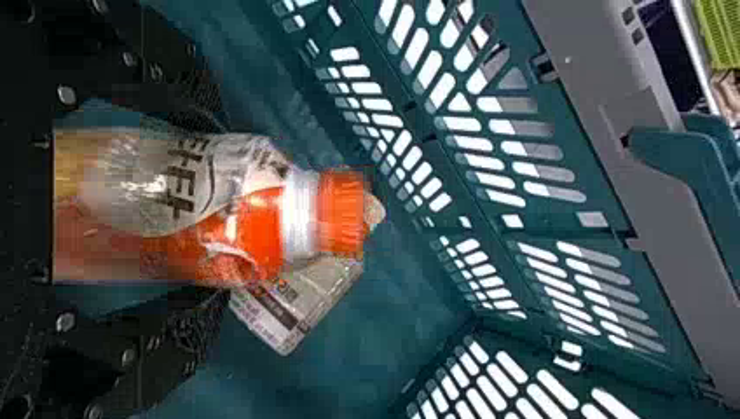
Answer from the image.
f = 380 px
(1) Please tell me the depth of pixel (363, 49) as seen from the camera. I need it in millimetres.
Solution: 240 mm
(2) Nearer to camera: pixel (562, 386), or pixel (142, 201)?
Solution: Pixel (142, 201)
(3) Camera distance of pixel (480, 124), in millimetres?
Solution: 213 mm
